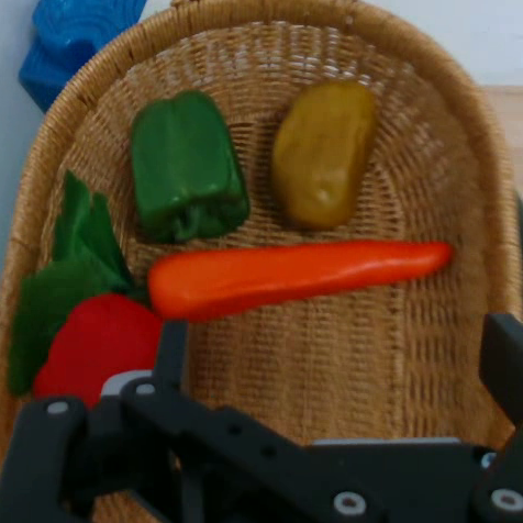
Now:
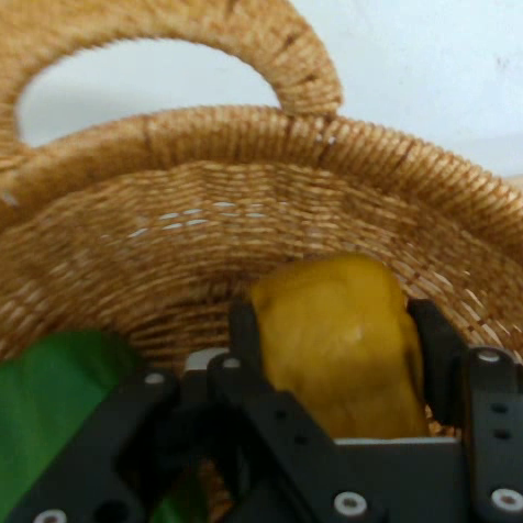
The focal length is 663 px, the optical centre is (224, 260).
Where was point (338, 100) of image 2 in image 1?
out of view
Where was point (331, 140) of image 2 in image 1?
[355, 12]
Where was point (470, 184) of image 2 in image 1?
[417, 38]
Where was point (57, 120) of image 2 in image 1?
hidden
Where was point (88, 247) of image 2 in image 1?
[215, 69]
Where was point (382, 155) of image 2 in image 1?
[378, 21]
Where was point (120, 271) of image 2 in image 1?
[228, 92]
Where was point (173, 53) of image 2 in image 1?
out of view
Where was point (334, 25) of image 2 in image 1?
out of view
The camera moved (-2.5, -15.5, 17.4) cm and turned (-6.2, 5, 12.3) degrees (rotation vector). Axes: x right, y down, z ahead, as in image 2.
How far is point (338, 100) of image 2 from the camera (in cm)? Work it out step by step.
In image 1: out of view, so can't triangulate
Estimated depth ≈ 18.2 cm
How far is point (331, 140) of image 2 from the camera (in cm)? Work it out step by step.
In image 1: (355, 12)
Lens distortion: small
With the camera's turn undone = (355, 12) rotated by (6.2, -5, -12.3) degrees = (236, -87)
Shift in y = -87 − 140 = -227 px
Pixels from centre = -87 − 260 = -347 px
Depth = (focal length × move down − pixels from centre × move ahead) / shift = (663 × (-15.5) − (-347) × 17.4) / (-227) = (-10276.5 − (-6037.8)) / (-227) = -4238.7 / (-227) = 18.7 cm
